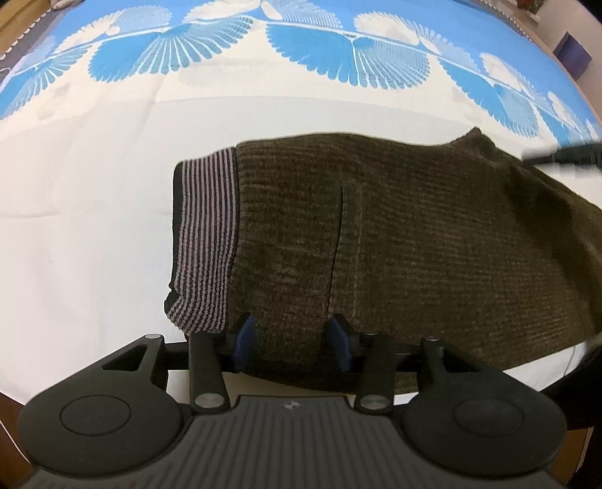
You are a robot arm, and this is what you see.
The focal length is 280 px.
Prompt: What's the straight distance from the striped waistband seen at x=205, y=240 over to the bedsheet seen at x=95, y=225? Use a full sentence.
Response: distance from the striped waistband seen at x=205, y=240 to the bedsheet seen at x=95, y=225 is roughly 14.2cm

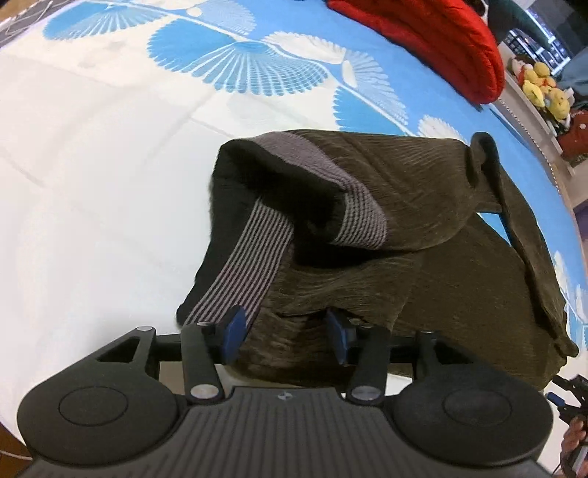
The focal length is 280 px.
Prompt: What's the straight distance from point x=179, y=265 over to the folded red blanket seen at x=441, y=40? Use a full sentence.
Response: distance from point x=179, y=265 to the folded red blanket seen at x=441, y=40 is roughly 81.8cm

